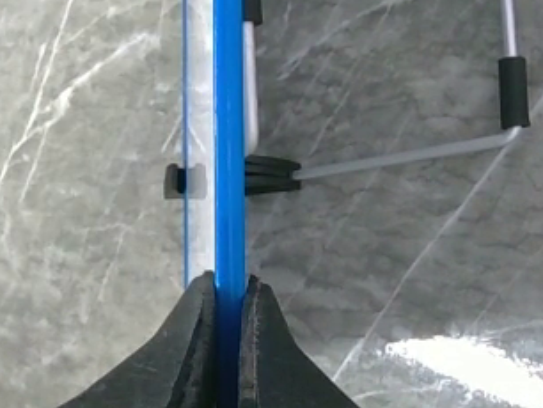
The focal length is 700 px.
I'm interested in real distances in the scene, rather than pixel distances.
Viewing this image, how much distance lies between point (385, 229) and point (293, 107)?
0.076 m

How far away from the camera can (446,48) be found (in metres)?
0.287

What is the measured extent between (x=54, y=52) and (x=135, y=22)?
3.16 inches

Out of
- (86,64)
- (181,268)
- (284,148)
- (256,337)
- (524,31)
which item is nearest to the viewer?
(256,337)

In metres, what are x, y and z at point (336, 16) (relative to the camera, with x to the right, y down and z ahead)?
(0.030, -0.086, 0.321)

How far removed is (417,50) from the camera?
295 mm

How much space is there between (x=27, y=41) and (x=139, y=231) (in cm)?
17.3

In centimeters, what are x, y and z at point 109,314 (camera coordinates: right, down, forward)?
(-9.7, 6.6, 41.4)

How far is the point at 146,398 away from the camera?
0.084 m

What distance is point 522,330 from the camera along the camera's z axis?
266 mm

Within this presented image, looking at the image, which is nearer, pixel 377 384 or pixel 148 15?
pixel 377 384

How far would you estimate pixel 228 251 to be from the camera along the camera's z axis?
5.03 inches

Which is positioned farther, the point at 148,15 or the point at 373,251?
the point at 148,15

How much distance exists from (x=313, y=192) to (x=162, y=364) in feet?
0.769

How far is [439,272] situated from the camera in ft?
0.941

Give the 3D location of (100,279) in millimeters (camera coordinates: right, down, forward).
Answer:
(-104, 46, 420)

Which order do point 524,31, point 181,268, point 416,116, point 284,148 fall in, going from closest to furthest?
point 524,31 → point 416,116 → point 284,148 → point 181,268

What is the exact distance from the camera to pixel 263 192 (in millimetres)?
340

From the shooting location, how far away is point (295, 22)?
1.098ft

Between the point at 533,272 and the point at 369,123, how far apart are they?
94 mm

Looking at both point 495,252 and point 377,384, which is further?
point 377,384

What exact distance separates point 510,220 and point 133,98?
0.751ft

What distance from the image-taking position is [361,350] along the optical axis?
0.308 m
